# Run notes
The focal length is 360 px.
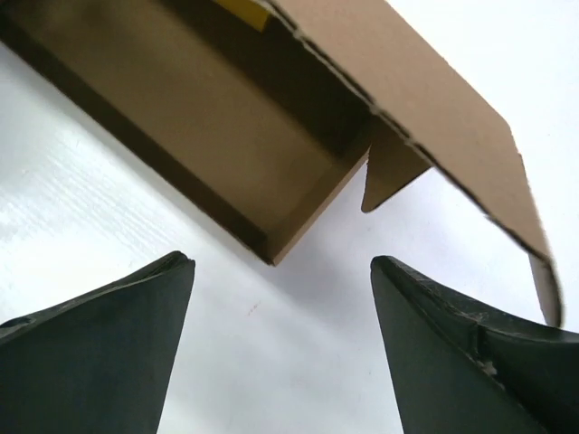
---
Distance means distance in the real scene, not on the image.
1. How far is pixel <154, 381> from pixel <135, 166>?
The vector from pixel <154, 381> to pixel <135, 166> has a length of 0.187m.
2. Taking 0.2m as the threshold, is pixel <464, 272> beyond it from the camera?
Yes
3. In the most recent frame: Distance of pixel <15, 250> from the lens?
In camera coordinates, pixel <15, 250> has a depth of 0.237m.
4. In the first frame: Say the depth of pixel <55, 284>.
Pixel <55, 284> has a depth from the camera of 0.241m.
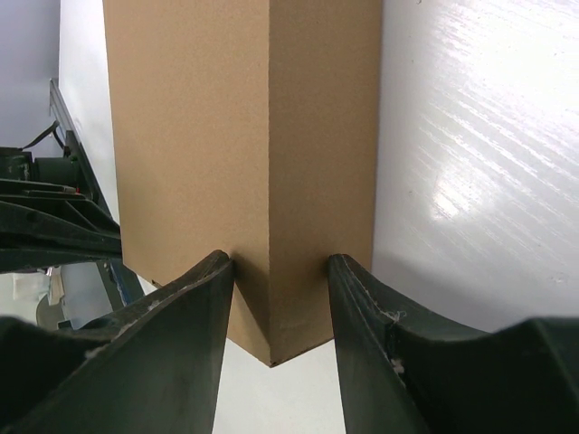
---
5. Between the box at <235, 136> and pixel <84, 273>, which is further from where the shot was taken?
In terms of distance to the camera, between pixel <84, 273> and the box at <235, 136> the larger belongs to pixel <84, 273>.
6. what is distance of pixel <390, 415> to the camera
Relative to the camera, pixel <390, 415> sits at a depth of 0.069m.
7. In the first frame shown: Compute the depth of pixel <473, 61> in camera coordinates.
The estimated depth of pixel <473, 61> from the camera is 0.338m.
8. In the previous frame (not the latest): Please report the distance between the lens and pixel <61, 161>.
The distance between the camera and pixel <61, 161> comes out to 0.246m.
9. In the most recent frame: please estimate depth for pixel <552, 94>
The camera is separated from pixel <552, 94> by 0.111m.
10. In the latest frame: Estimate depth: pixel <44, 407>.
The camera sees pixel <44, 407> at a depth of 0.039m.
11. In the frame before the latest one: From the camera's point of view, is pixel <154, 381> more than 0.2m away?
No
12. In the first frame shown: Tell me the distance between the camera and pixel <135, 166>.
Pixel <135, 166> has a depth from the camera of 0.258m.
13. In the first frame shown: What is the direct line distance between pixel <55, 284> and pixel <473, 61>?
The vector from pixel <55, 284> to pixel <473, 61> has a length of 0.402m.
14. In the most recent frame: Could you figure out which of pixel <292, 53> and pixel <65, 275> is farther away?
In terms of distance to the camera, between pixel <292, 53> and pixel <65, 275> the larger belongs to pixel <65, 275>.
